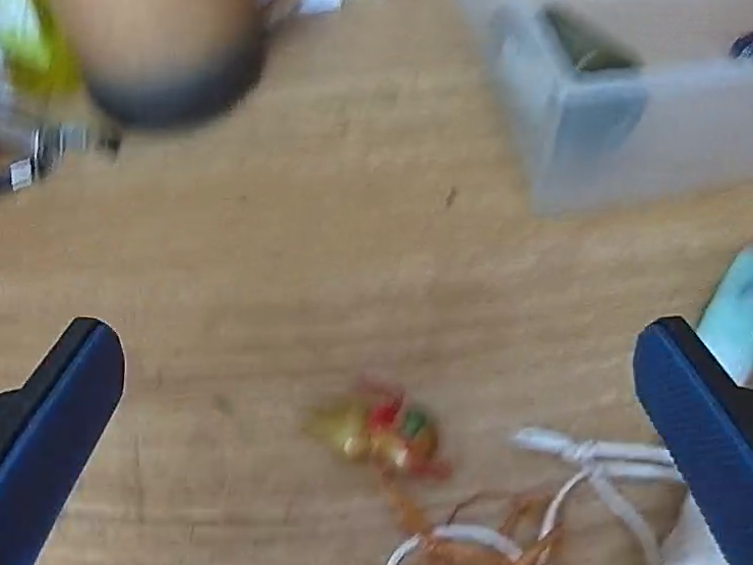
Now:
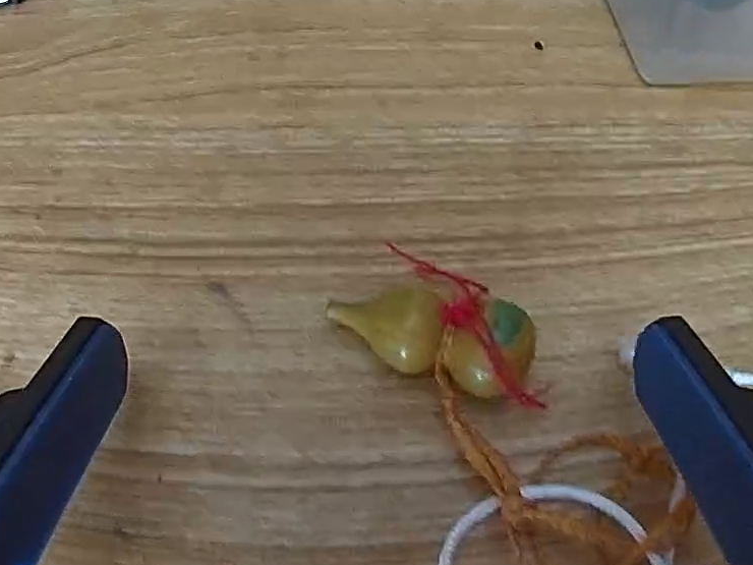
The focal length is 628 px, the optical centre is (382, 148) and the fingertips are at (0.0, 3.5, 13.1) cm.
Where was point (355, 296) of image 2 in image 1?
[315, 405]
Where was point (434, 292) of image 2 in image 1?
[367, 402]
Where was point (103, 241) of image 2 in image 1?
[134, 373]
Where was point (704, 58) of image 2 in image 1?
[586, 195]
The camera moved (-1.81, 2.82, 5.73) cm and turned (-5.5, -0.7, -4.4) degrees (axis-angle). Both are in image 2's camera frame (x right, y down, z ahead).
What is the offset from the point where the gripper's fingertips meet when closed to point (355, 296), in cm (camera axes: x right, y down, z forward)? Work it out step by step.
In image 1: (315, 405)
Lens distortion: too large to triangulate
Depth by eye ≈ 13.6 cm
Right of the camera = (x − centre x) × depth ÷ focal length = (355 − 382) × 13.6 ÷ 628 = -0.6 cm
Down from the camera = (y − centre y) × depth ÷ focal length = (296 − 148) × 13.6 ÷ 628 = 3.2 cm
Offset = (right, down, depth) − fingertips = (-0.6, 3.2, 13.6) − (0.0, 3.5, 13.1) = (-0.6, -0.3, 0.5) cm
Would the fingertips close on that exact spot? maybe
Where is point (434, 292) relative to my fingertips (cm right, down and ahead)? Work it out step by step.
In image 1: (367, 402)
Lens distortion: small
Corrected for the turn = (367, 402) rotated by (5.5, 0.7, 4.4) degrees = (359, 333)
Disparity in x = 359 − 434 = -75 px
Pixels from centre = 359 − 382 = -23 px
Depth = (focal length × move right − pixels from centre × move ahead) ÷ disparity = (628 × (-1.81) − (-23) × 5.73) ÷ (-75) = (-1136.68 − (-131.79)) ÷ (-75) = -1004.89 ÷ (-75) = 13.4 cm
Right of the camera = (x − centre x) × depth ÷ focal length = (434 − 382) × 13.4 ÷ 628 = 1.1 cm
Down from the camera = (y − centre y) × depth ÷ focal length = (292 − 148) × 13.4 ÷ 628 = 3.1 cm
Offset = (right, down, depth) − fingertips = (1.1, 3.1, 13.4) − (0.0, 3.5, 13.1) = (1.1, -0.4, 0.3) cm
Would the fingertips close on that exact spot? maybe
